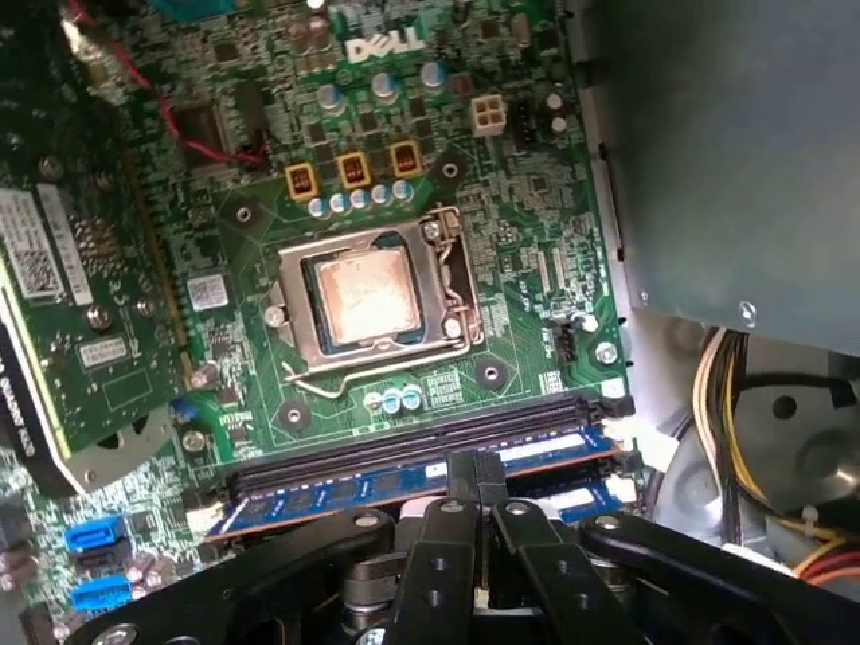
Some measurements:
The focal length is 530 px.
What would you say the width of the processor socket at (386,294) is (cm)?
7.0 centimetres
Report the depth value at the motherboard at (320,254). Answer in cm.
18.8 centimetres
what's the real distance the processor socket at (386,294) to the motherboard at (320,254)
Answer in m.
0.027 metres
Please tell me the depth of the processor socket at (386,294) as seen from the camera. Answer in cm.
18.9 centimetres
